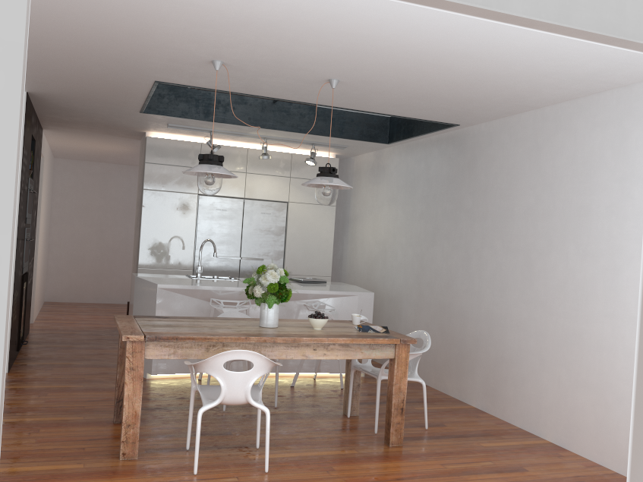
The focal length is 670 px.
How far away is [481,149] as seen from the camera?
235 inches

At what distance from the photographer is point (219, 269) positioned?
821cm

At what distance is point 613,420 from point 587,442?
305 mm

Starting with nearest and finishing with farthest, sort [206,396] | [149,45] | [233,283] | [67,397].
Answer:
[206,396], [149,45], [67,397], [233,283]

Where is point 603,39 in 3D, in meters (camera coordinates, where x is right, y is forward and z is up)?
(1.16, 2.75, 0.83)

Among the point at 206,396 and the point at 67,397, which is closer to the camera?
the point at 206,396

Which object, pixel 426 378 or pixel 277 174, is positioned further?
pixel 277 174

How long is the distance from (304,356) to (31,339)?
15.8 ft

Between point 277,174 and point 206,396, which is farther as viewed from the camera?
point 277,174

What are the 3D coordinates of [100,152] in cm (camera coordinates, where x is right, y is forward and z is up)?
(-339, 1046, 137)

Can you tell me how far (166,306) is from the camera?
6131mm

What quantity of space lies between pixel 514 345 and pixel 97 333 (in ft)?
18.0

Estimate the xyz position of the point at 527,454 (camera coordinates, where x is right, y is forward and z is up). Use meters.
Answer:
(1.40, 4.52, -1.45)

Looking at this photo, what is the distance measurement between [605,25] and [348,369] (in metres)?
3.29

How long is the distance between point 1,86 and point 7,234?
1.40 feet

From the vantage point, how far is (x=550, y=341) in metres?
4.93

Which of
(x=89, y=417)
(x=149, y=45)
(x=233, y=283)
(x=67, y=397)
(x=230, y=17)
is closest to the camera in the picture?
(x=230, y=17)

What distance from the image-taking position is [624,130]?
14.3 feet

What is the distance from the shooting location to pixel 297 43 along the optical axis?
13.1ft

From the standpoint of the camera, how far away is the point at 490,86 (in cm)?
466

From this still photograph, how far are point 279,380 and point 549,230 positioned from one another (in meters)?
2.91

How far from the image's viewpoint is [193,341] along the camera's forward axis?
4.03 meters

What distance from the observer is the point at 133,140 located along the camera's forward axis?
29.1 ft
